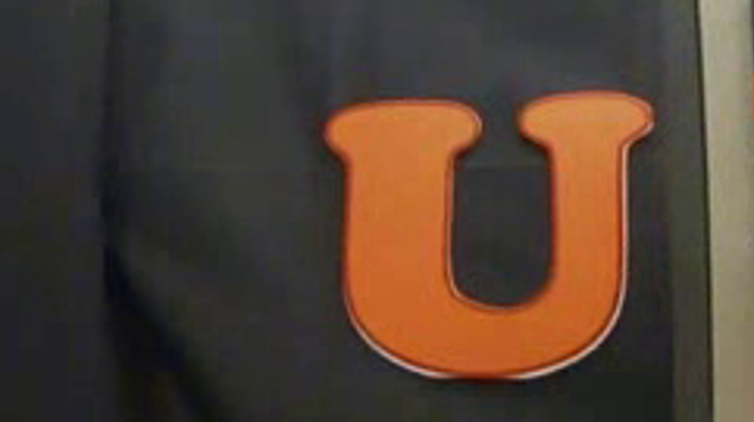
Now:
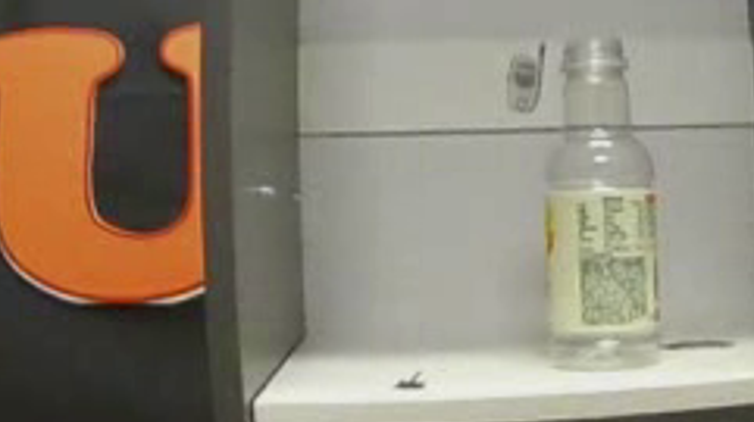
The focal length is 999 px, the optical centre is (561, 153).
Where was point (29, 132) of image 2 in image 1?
[383, 205]
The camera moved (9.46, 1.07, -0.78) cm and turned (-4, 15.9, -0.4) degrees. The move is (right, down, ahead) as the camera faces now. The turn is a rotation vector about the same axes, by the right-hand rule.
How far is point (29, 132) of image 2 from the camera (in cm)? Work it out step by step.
Match in image 1: (383, 205)
Lens distortion: too large to triangulate
Estimated depth ≈ 86.7 cm
